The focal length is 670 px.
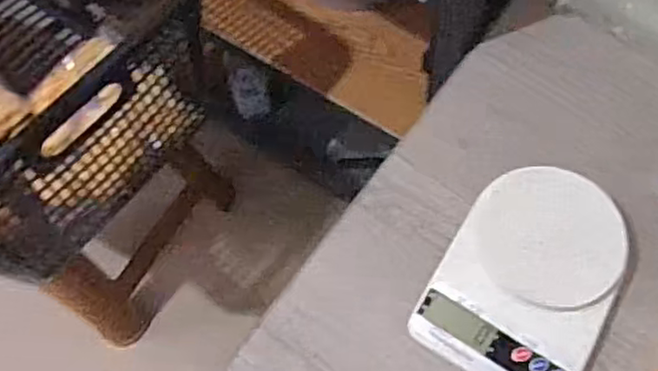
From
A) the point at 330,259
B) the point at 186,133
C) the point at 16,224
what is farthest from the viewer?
the point at 186,133

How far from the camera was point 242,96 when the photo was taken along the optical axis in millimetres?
1400

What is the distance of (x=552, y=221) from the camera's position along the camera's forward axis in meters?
0.535

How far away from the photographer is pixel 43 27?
114.1 cm

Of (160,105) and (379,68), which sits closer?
(160,105)

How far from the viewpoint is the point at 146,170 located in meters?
0.910

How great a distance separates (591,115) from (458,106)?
13.5 centimetres

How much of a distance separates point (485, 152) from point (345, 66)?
45.0 cm

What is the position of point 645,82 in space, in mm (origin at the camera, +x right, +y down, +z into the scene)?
(314, -101, 626)

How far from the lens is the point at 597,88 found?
0.638 metres

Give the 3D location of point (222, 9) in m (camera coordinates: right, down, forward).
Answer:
(-0.164, -0.276, 1.028)

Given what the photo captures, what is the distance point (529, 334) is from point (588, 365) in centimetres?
4.7

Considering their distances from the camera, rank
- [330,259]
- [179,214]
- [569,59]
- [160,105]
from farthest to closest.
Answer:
[179,214]
[160,105]
[569,59]
[330,259]

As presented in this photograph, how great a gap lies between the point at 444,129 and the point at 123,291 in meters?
0.891

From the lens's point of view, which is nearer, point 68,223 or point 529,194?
point 529,194

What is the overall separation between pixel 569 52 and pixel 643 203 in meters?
0.167

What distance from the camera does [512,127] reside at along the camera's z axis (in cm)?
63.8

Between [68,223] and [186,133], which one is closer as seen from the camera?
[68,223]

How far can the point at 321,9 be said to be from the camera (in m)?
1.008

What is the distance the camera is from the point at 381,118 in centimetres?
100.2

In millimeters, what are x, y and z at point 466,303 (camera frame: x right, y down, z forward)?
(109, 91, 530)

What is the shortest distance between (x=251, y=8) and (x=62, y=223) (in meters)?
0.427

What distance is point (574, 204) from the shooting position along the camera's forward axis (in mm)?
534
